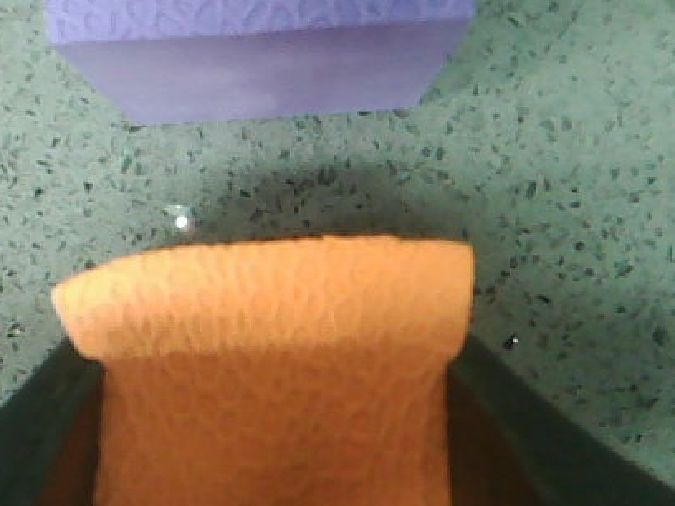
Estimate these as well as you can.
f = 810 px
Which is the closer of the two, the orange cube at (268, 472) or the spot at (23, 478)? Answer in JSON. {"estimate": "spot at (23, 478)"}
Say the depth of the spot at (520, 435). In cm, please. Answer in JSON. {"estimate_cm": 8.9}
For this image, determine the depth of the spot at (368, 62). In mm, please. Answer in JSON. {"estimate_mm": 131}
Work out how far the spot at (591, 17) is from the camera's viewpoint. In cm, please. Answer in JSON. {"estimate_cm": 17.2}
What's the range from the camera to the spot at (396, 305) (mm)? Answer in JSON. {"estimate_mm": 106}
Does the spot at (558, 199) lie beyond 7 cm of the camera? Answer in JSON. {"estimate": true}
